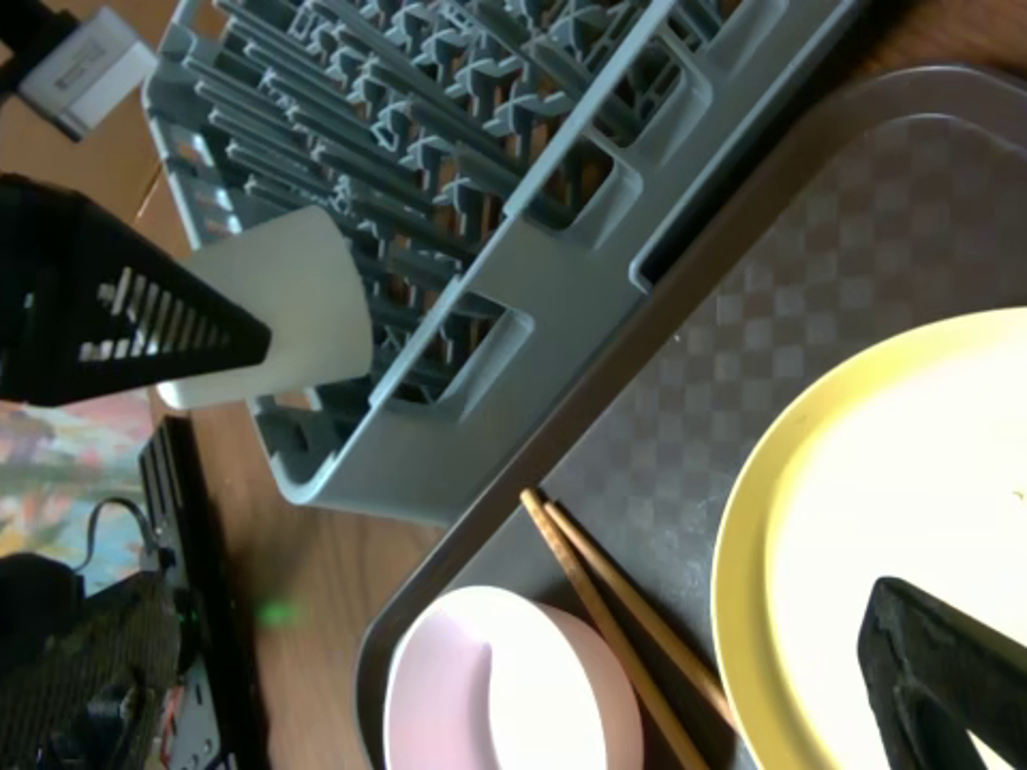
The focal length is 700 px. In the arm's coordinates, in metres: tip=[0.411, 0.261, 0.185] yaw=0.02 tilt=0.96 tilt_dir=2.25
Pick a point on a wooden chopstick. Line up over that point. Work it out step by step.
Wooden chopstick: pixel (565, 563)
Spot straight below the gripper: (880, 601)
Gap right in the picture: about -0.129 m
Gap up in the picture: about 0.014 m
Picture right, in the arm's axes = (cos(yaw), sin(yaw)) = (cos(0.02), sin(0.02)) = (1.000, 0.020)
Picture up, in the arm's axes = (-sin(yaw), cos(yaw)) = (-0.020, 1.000)
Move = gap right * picture right + gap up * picture up = -0.129 * (1.000, 0.020) + 0.014 * (-0.020, 1.000) = (-0.129, 0.011) m
Goal = tip + move = (0.411, 0.261) + (-0.129, 0.011) = (0.282, 0.272) m
Length of the move = sqrt((-0.129)^2 + 0.011^2) = 0.129 m
Lined up before moving (within 0.02 m)? 0.129 >= 0.02, so no
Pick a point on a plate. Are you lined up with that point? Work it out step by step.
Plate: pixel (974, 469)
Spot straight below the gripper: (880, 601)
Gap right in the picture: about 0.033 m
Gap up in the picture: about 0.040 m
Picture right, in the arm's axes = (cos(yaw), sin(yaw)) = (cos(0.02), sin(0.02)) = (1.000, 0.020)
Picture up, in the arm's axes = (-sin(yaw), cos(yaw)) = (-0.020, 1.000)
Move = gap right * picture right + gap up * picture up = 0.033 * (1.000, 0.020) + 0.040 * (-0.020, 1.000) = (0.032, 0.041) m
Goal = tip + move = (0.411, 0.261) + (0.032, 0.041) = (0.443, 0.302) m
Length of the move = sqrt(0.032^2 + 0.041^2) = 0.052 m
Lined up (within 0.02 m)? 0.052 >= 0.02, so no
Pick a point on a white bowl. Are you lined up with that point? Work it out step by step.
White bowl: pixel (508, 685)
Spot straight below the gripper: (880, 601)
Gap right in the picture: about -0.168 m
Gap up in the picture: about -0.043 m
Picture right, in the arm's axes = (cos(yaw), sin(yaw)) = (cos(0.02), sin(0.02)) = (1.000, 0.020)
Picture up, in the arm's axes = (-sin(yaw), cos(yaw)) = (-0.020, 1.000)
Move = gap right * picture right + gap up * picture up = -0.168 * (1.000, 0.020) + (-0.043) * (-0.020, 1.000) = (-0.167, -0.046) m
Goal = tip + move = (0.411, 0.261) + (-0.167, -0.046) = (0.244, 0.215) m
Length of the move = sqrt((-0.167)^2 + (-0.046)^2) = 0.173 m
Lined up (within 0.02 m)? 0.173 >= 0.02, so no
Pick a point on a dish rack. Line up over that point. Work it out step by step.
Dish rack: pixel (503, 131)
Spot straight below the gripper: (880, 601)
Gap right in the picture: about -0.157 m
Gap up in the picture: about 0.246 m
Picture right, in the arm's axes = (cos(yaw), sin(yaw)) = (cos(0.02), sin(0.02)) = (1.000, 0.020)
Picture up, in the arm's axes = (-sin(yaw), cos(yaw)) = (-0.020, 1.000)
Move = gap right * picture right + gap up * picture up = -0.157 * (1.000, 0.020) + 0.246 * (-0.020, 1.000) = (-0.162, 0.243) m
Goal = tip + move = (0.411, 0.261) + (-0.162, 0.243) = (0.249, 0.504) m
Length of the move = sqrt((-0.162)^2 + 0.243^2) = 0.292 m
Lined up before moving (within 0.02 m)? 0.292 >= 0.02, so no
